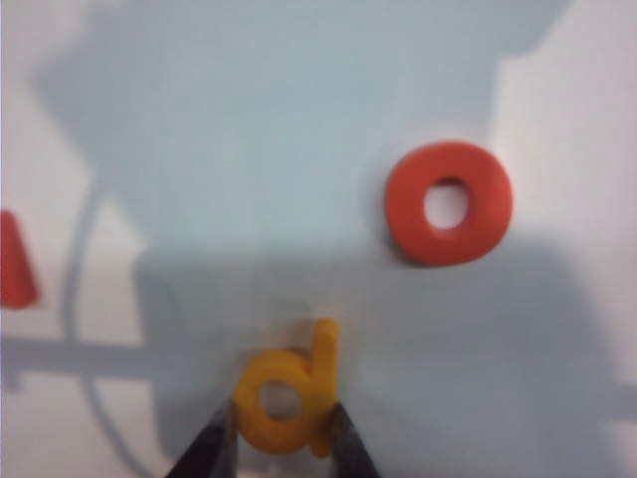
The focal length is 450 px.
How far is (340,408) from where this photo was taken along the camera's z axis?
0.300 ft

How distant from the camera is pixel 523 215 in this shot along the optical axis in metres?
0.095

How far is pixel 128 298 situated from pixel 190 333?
0.056 ft

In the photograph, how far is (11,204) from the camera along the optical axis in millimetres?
105

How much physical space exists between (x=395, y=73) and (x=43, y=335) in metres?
0.107

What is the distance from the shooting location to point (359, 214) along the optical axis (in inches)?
3.86

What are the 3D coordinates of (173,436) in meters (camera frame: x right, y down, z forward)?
(-0.041, 0.054, 0.123)

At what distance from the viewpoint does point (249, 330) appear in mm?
110

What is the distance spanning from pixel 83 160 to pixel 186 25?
3.8 centimetres

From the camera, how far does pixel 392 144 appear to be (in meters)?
0.092

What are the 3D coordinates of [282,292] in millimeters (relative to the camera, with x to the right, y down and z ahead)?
(-10, 13, 106)

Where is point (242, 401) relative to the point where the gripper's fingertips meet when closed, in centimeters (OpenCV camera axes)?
(-0.9, -0.1, 0.5)

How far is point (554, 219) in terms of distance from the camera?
0.311 ft

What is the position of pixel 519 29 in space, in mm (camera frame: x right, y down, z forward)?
(36, -38, 83)

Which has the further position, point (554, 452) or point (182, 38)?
point (554, 452)

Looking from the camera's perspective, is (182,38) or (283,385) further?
(283,385)

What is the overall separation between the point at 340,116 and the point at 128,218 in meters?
0.053

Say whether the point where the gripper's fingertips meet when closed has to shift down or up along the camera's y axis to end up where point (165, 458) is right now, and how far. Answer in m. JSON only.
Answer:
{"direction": "down", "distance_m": 0.024}

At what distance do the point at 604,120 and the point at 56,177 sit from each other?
0.377ft

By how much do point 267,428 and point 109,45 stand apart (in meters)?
0.087

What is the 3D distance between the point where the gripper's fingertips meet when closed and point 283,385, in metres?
0.017

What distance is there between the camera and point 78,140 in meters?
0.098

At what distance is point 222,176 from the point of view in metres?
0.098

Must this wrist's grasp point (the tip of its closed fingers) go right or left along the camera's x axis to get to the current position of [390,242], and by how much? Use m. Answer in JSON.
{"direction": "right", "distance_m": 0.024}
